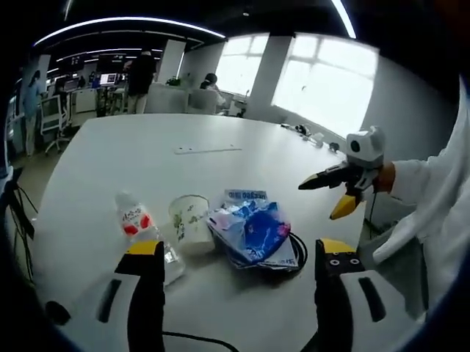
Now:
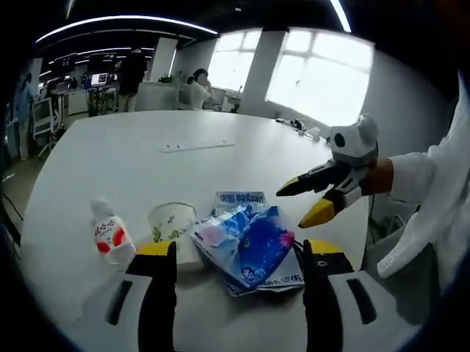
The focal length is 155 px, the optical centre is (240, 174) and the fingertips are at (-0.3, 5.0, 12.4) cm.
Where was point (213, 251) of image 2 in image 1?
[223, 233]
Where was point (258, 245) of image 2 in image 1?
[259, 231]
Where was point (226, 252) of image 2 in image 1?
[234, 234]
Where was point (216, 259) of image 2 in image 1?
[226, 239]
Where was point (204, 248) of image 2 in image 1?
[216, 230]
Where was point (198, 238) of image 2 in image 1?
[212, 223]
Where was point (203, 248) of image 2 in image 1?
[216, 230]
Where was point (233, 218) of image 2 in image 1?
[240, 211]
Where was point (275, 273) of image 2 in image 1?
[273, 256]
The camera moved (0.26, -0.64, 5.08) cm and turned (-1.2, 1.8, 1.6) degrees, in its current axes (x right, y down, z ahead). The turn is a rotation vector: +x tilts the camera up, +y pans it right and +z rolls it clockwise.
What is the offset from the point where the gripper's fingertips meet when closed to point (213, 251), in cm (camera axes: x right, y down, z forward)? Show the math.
Match in image 1: (223, 233)
Lens distortion: too large to triangulate
Estimated depth: about 14.9 cm
Right of the camera: about -2.8 cm
Down from the camera: about 8.1 cm
Offset = (right, down, depth) - fingertips = (-2.8, 8.1, 14.9) - (-0.3, 5.0, 12.4) = (-2.5, 3.1, 2.5) cm
Between the fingers? no
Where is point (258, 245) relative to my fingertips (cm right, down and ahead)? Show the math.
Match in image 1: (259, 231)
Lens distortion: too large to triangulate
Estimated depth: about 18.6 cm
Right of the camera: about 2.3 cm
Down from the camera: about 9.2 cm
Offset = (right, down, depth) - fingertips = (2.3, 9.2, 18.6) - (-0.3, 5.0, 12.4) = (2.6, 4.2, 6.2) cm
Between the fingers? no
